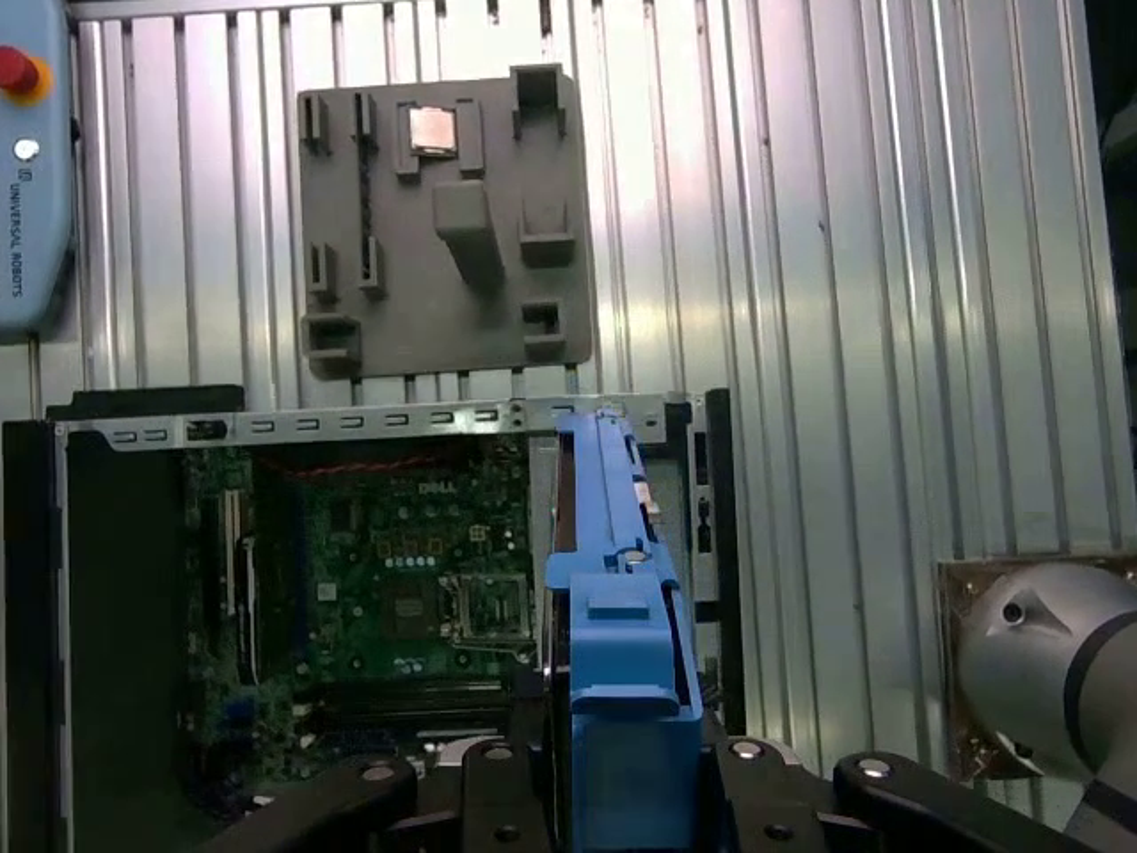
Input: How wide does the hand have to open to take the small silver chip at pixel x=432, y=123?
A. 2 centimetres
B. 3 centimetres
C. 5 centimetres
D. 1 centimetre
Output: B. 3 centimetres
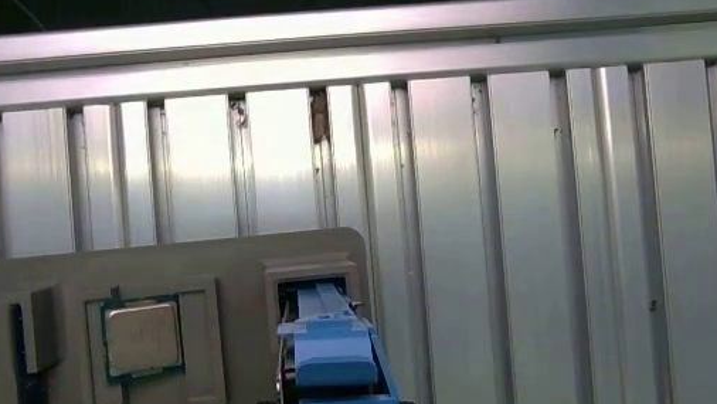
Input: How wide does the hand have to open to take the square silver processor chip?
A. 2 centimetres
B. 3 centimetres
Output: B. 3 centimetres
